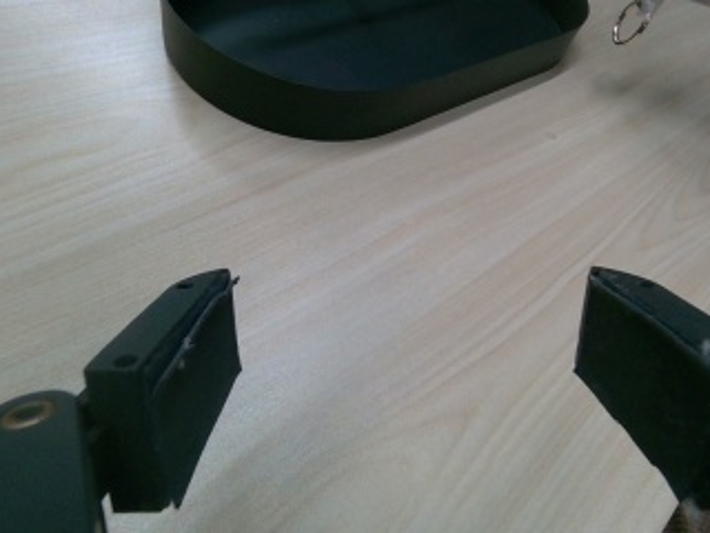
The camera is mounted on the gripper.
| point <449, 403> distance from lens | 0.168 m |
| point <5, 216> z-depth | 0.170 m |
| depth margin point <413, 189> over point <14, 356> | 0.080 m |
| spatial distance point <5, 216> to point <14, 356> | 0.056 m |
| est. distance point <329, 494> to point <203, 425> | 0.076 m |
